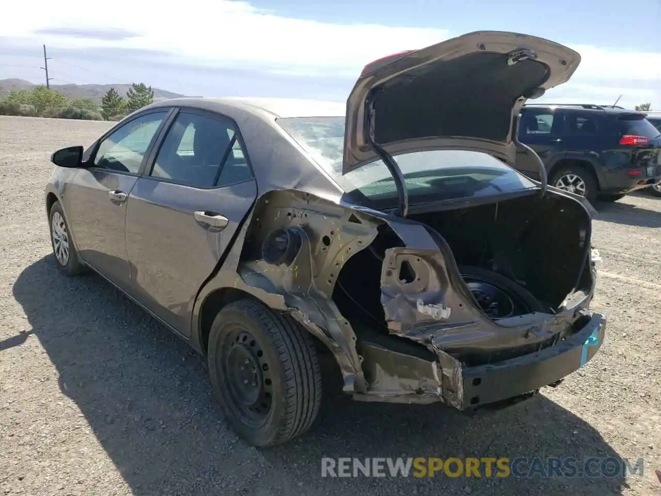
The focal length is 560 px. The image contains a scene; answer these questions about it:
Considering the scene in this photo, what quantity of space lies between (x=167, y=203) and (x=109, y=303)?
177 cm

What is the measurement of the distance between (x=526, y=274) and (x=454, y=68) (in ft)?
4.96

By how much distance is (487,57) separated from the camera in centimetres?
259

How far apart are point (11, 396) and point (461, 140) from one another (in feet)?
9.93

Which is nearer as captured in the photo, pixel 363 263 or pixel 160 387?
pixel 363 263

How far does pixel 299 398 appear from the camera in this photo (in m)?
2.68

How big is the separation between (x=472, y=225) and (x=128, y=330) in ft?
8.60

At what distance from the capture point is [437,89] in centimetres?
281

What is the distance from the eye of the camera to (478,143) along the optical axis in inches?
126

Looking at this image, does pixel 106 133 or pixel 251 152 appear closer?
pixel 251 152

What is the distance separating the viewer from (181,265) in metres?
3.24

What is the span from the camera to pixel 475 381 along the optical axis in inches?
90.4

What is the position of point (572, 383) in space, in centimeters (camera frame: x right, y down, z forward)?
(161, 90, 371)

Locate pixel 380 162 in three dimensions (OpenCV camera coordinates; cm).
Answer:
(28, -47, 311)

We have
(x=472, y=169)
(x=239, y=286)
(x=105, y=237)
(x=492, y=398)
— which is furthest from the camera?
(x=105, y=237)

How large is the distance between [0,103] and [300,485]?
33.2 meters

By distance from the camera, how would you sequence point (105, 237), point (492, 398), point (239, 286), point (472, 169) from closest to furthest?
point (492, 398), point (239, 286), point (472, 169), point (105, 237)

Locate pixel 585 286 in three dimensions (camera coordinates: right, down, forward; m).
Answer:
(1.46, 0.22, 3.20)

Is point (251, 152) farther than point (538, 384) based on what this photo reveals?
Yes

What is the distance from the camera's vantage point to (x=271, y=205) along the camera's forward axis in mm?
2801

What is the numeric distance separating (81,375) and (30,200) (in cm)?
573

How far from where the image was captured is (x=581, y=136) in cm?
983

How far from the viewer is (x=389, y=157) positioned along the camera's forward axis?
263cm
